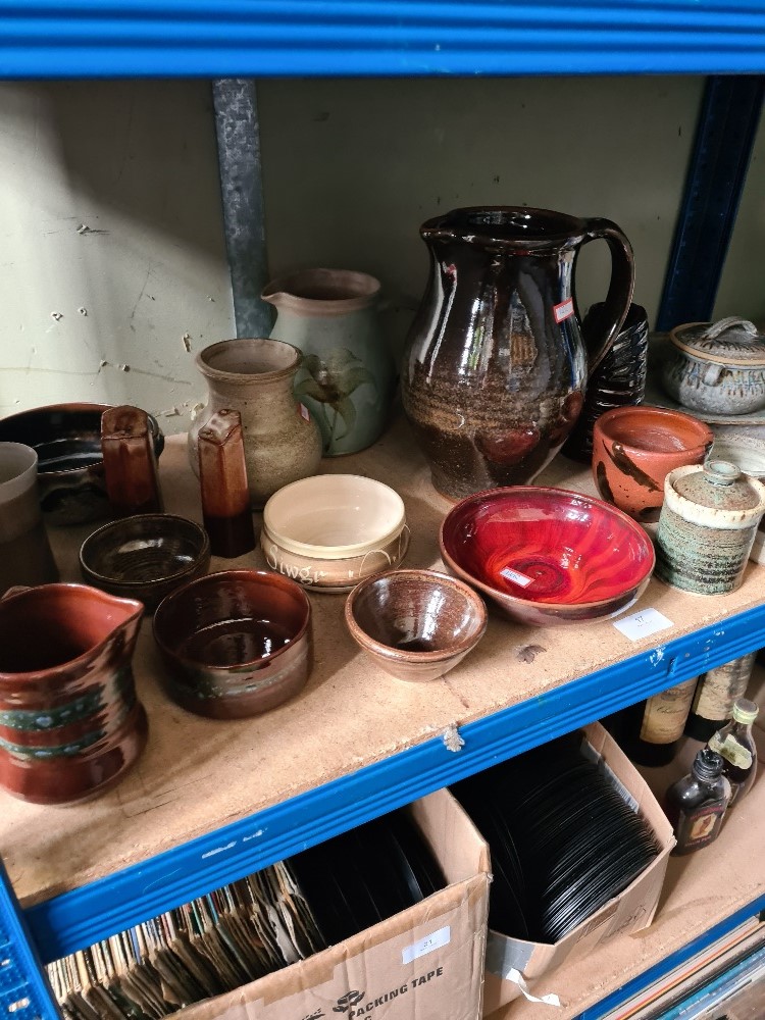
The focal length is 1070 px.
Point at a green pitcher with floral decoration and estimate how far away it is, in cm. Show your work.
Pixel: (338, 353)
Edge pixels: (313, 269), (362, 449)
Span in pixels = sqrt((362 - 313)^2 + (449 - 269)^2) = 187 px
True span ≈ 19.3 cm
Distance = focal length * true span / span in pixels = 1070 * 19.3 / 187 = 110.4 cm
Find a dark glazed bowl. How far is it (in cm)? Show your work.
Pixel: (547, 553)
Edge pixels: (441, 532), (649, 573)
Span in pixels = sqrt((649 - 441)^2 + (573 - 532)^2) = 212 px
True span ≈ 20.0 cm
Distance = focal length * true span / span in pixels = 1070 * 20.0 / 212 = 100.9 cm
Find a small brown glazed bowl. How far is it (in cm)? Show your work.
Pixel: (234, 642)
Edge pixels: (166, 666), (309, 615)
Span in pixels = sqrt((309 - 166)^2 + (666 - 615)^2) = 152 px
True span ≈ 12.9 cm
Distance = focal length * true span / span in pixels = 1070 * 12.9 / 152 = 90.8 cm
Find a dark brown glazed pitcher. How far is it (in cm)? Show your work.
Pixel: (503, 343)
Edge pixels: (460, 498), (540, 210)
Span in pixels = sqrt((540 - 460)^2 + (498 - 210)^2) = 299 px
True span ≈ 28.0 cm
Distance = focal length * true span / span in pixels = 1070 * 28.0 / 299 = 100.2 cm
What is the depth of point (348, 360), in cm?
110.2
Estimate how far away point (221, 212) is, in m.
1.13
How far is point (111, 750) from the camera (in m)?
0.79
